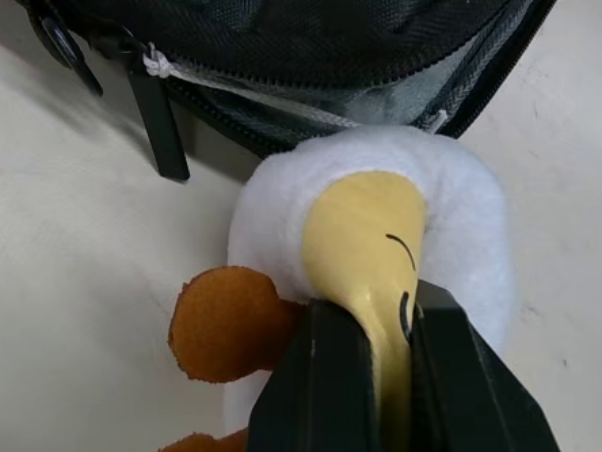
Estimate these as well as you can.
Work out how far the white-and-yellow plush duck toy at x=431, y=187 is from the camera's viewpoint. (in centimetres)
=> The camera is 10 centimetres from the white-and-yellow plush duck toy at x=431, y=187.
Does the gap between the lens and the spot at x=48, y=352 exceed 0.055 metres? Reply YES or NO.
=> YES.
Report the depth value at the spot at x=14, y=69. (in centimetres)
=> 14 centimetres from the camera.
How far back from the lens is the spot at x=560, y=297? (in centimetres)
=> I'd say 14 centimetres.
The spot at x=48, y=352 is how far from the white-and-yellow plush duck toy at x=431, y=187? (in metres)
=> approx 0.09 metres
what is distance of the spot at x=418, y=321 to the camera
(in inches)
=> Depth: 3 inches.
